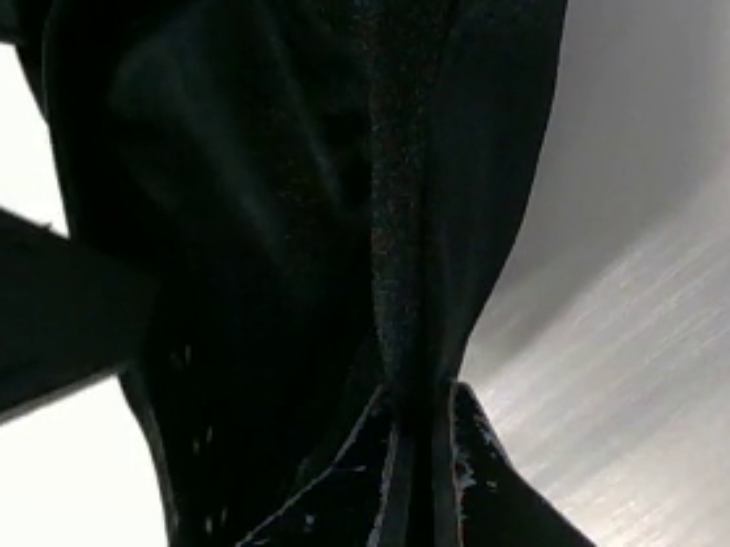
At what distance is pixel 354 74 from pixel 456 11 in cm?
3.0

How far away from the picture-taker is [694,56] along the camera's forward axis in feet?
0.501

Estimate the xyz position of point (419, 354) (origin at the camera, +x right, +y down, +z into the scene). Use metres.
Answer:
(0.007, 0.011, 0.134)

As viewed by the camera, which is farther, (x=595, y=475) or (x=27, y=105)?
(x=27, y=105)

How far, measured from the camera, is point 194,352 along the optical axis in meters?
0.190

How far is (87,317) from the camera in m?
0.141

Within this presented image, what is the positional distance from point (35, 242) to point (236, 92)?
0.178 feet

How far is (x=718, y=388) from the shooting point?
16.8cm

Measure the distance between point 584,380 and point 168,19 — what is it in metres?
0.098

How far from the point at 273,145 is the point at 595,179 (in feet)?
0.182

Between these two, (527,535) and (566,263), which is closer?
(527,535)

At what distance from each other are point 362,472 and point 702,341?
8.3 centimetres

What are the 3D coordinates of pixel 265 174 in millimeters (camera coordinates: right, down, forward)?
(-17, -17, 180)

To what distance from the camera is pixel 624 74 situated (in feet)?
0.526

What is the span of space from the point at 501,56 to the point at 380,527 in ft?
0.269

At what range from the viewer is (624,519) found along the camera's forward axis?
0.614ft

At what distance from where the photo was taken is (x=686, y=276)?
0.540 feet

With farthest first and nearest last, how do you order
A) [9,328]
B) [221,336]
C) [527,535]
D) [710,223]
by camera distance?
[221,336] → [710,223] → [9,328] → [527,535]

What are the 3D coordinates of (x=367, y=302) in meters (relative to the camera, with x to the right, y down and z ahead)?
(0.001, 0.005, 0.175)

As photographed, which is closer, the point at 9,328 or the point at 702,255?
the point at 9,328

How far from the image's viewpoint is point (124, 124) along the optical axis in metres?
0.196

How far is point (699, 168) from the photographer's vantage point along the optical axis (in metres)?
0.158

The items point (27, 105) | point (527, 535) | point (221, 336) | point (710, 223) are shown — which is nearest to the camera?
point (527, 535)
